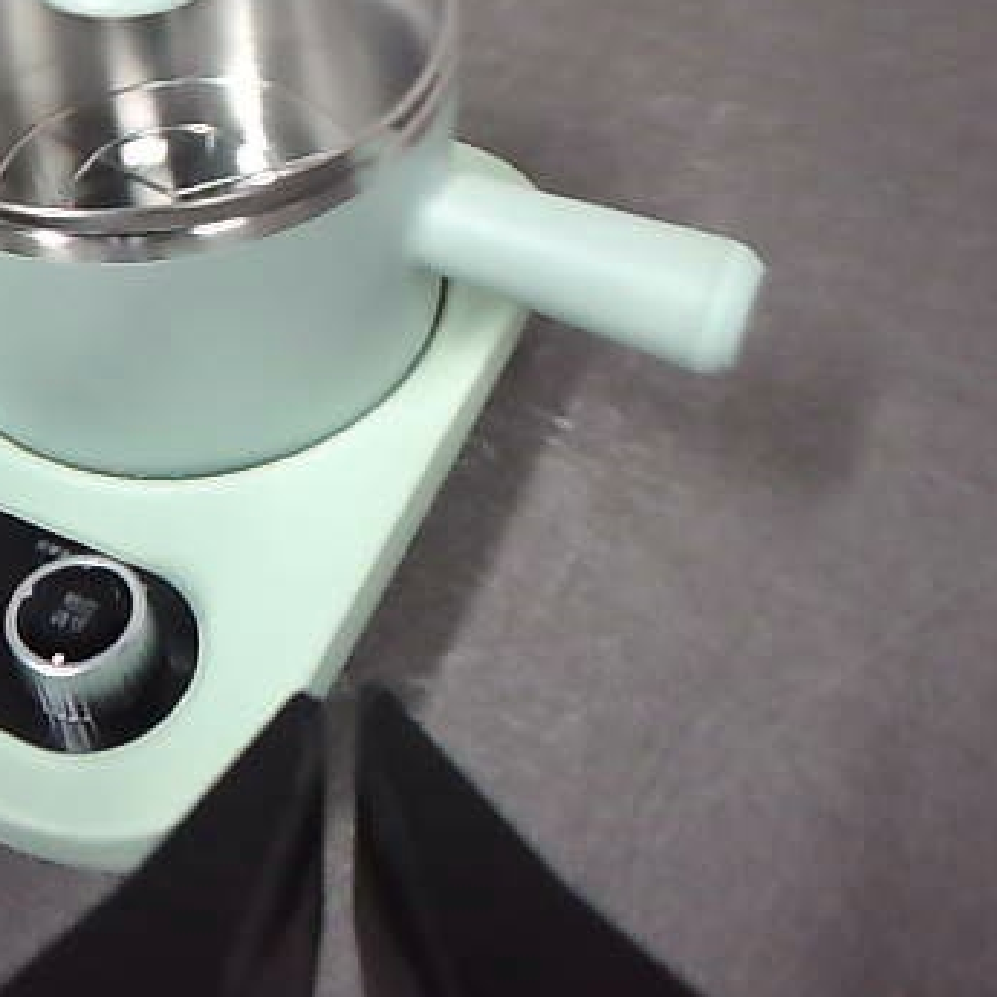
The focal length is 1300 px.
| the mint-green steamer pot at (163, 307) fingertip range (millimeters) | 186 |
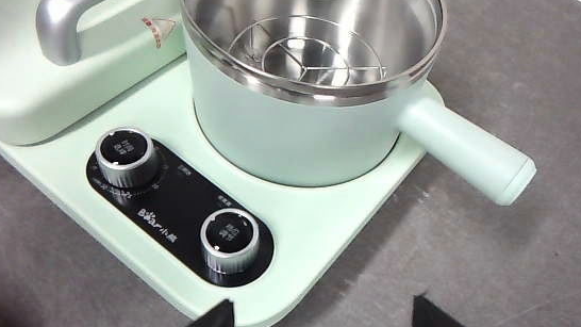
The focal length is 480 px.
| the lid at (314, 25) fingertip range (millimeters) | 272 |
